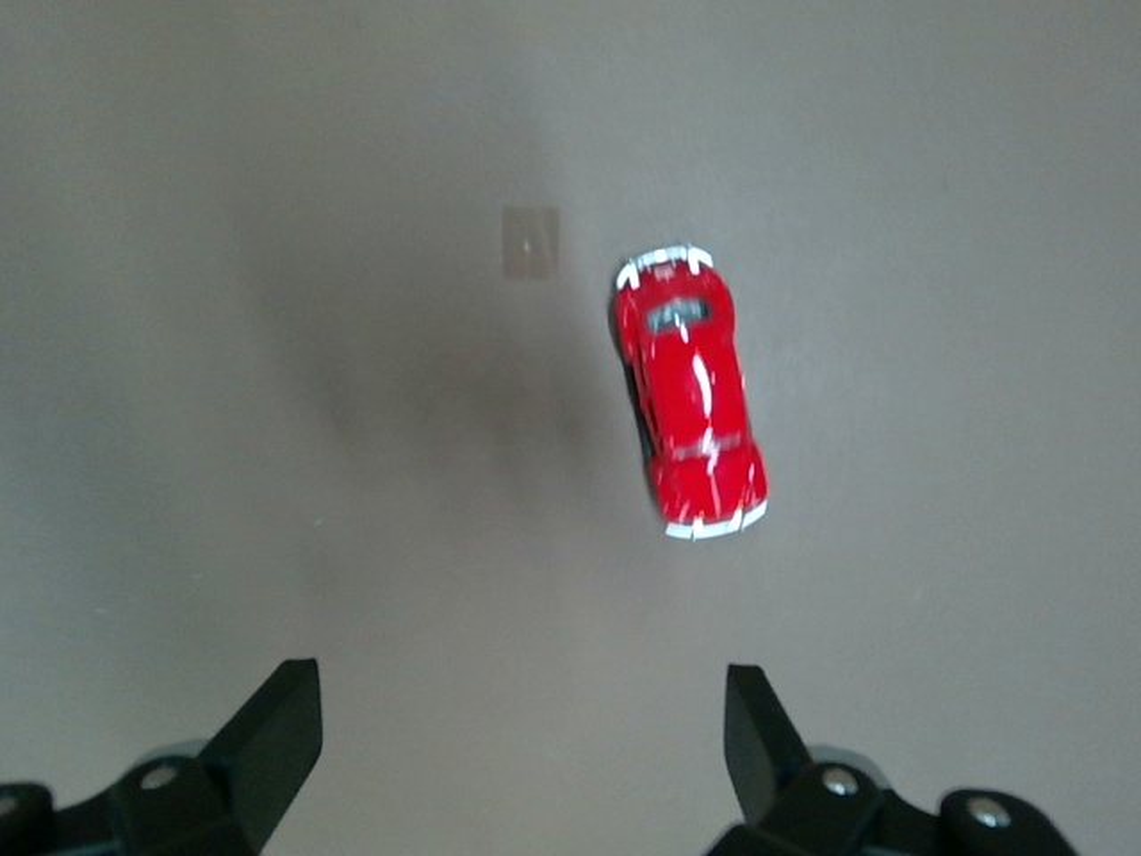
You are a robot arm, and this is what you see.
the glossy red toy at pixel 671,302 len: 11.8 cm
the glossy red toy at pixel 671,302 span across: 4.2 cm
